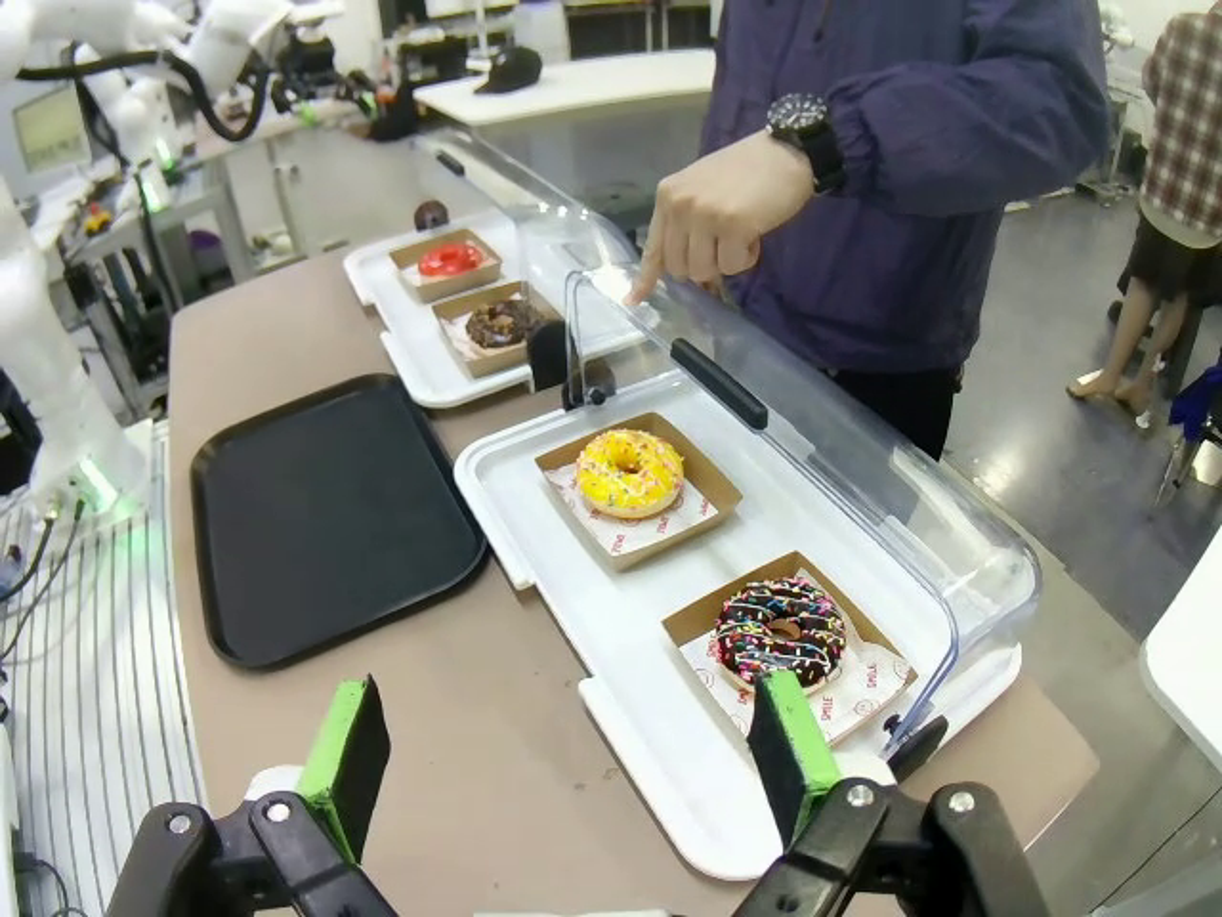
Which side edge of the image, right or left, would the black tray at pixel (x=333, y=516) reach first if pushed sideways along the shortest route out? Left.
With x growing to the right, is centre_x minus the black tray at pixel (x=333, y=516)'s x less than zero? No.
